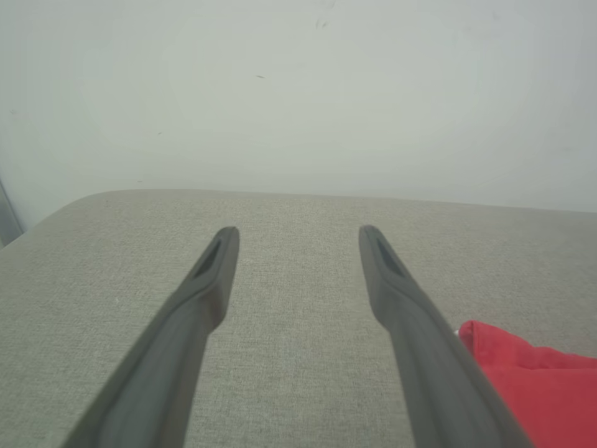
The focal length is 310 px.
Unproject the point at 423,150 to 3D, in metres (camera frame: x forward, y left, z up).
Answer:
(0.624, -0.260, 0.155)

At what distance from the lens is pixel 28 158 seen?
2.267ft

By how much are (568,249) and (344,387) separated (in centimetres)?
36.0

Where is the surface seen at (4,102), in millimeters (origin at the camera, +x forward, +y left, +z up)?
(625, 621, 256)

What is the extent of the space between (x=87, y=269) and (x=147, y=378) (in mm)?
332

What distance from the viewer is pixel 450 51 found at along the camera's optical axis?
1.739ft

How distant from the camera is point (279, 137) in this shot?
2.054 ft

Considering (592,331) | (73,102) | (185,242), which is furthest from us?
(73,102)

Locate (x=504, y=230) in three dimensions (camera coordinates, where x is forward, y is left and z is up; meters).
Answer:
(0.409, -0.284, -0.009)

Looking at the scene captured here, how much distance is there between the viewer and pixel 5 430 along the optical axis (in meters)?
0.194

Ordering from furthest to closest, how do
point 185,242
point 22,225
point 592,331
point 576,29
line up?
point 22,225 → point 576,29 → point 185,242 → point 592,331

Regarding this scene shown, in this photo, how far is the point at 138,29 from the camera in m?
0.540

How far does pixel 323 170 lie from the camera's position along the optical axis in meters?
0.657

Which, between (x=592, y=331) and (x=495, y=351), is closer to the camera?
(x=495, y=351)

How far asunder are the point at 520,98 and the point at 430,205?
32.1 cm

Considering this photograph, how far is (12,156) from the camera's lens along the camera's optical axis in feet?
2.265

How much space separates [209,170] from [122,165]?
194 mm

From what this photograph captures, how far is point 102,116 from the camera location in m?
0.627

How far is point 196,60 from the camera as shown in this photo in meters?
0.562

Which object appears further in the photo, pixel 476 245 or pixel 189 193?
pixel 189 193

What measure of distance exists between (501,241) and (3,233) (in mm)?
1057

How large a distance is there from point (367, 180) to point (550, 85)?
15.40 inches

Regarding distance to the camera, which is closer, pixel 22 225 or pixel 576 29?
pixel 576 29
